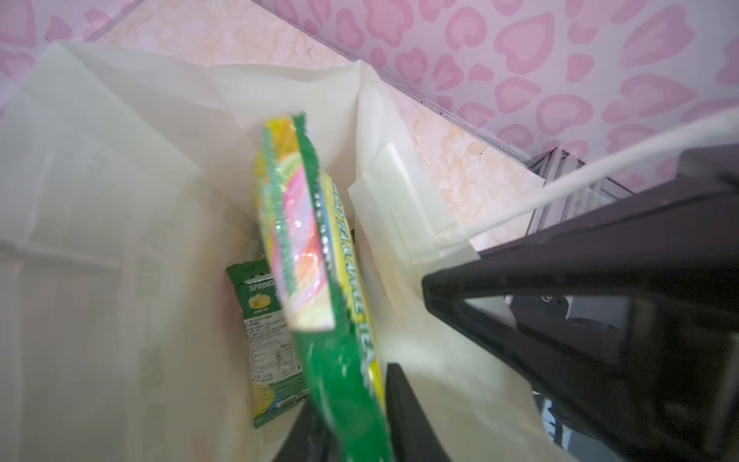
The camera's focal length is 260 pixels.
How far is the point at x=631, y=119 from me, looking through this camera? Approximately 36.0 cm
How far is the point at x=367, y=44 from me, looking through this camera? Approximately 47.0 cm
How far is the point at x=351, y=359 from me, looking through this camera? Approximately 6.5 cm
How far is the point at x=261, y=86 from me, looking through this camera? Approximately 9.9 cm
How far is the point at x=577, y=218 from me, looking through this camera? Approximately 7.9 cm
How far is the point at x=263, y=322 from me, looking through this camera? Approximately 23.4 cm
